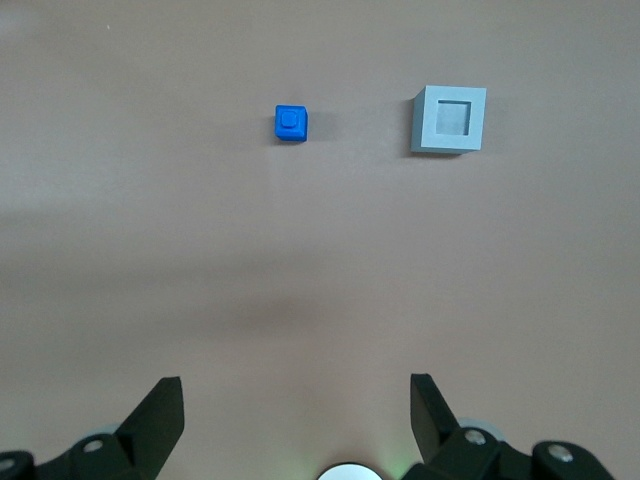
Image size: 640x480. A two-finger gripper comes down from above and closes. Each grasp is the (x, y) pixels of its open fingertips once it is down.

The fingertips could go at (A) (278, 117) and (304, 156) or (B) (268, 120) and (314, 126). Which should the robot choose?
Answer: B

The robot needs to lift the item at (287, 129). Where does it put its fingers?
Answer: [[271, 123], [312, 123]]

